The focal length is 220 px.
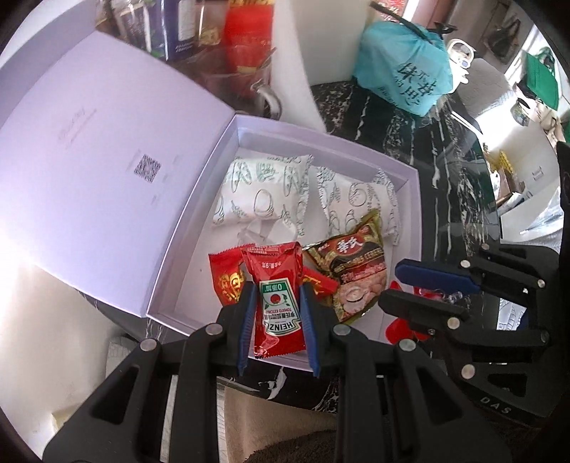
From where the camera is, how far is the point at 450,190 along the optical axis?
0.31 metres

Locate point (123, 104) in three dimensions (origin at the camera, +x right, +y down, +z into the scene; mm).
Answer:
(-152, -122, 140)

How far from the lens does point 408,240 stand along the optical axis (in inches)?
8.59

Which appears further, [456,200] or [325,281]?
[456,200]

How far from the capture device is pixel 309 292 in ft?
0.35

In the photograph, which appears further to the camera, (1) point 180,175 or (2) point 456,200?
(2) point 456,200

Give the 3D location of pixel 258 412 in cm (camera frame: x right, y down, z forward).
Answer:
(-2.6, 19.7, 17.8)

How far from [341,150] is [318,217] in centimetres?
8.8

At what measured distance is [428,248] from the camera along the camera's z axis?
0.26 meters

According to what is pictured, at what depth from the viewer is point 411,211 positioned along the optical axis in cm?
22.6

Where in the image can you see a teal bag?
(403,71)

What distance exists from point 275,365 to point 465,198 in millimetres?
430

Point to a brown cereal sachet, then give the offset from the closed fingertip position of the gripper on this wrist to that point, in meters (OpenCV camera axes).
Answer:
(349, 271), offset (0.061, 0.001, 0.058)

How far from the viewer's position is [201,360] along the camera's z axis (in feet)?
0.19

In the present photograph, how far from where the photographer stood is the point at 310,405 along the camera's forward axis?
0.18 meters

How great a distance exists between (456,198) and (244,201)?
0.37 meters

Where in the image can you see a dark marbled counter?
[445,150]

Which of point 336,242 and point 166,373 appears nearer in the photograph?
point 166,373

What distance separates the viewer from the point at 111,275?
5.02 inches

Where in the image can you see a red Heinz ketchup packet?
(276,299)

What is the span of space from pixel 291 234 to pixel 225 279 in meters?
0.09
